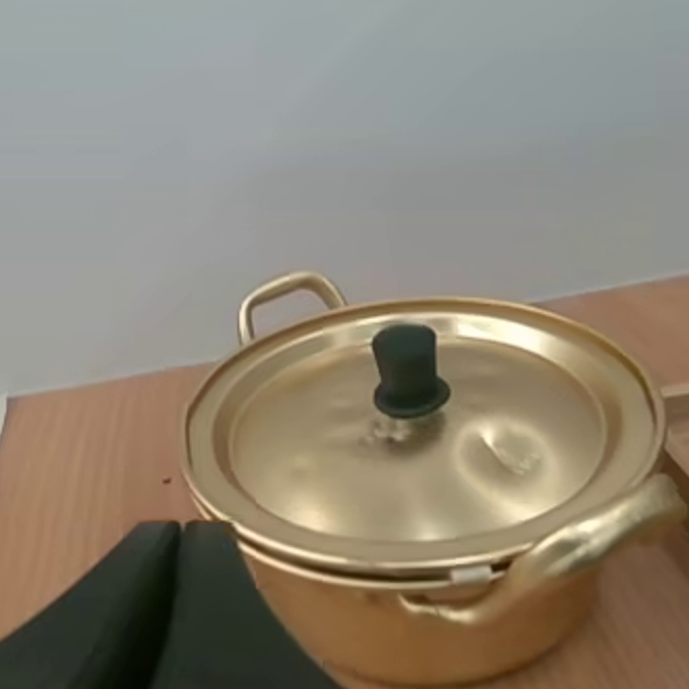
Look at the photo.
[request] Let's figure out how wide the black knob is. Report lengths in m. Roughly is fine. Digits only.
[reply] 0.02
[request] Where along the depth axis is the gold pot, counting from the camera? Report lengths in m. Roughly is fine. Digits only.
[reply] 0.25
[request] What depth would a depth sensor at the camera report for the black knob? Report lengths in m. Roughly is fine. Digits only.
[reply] 0.28
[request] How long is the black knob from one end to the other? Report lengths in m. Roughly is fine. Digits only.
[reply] 0.03
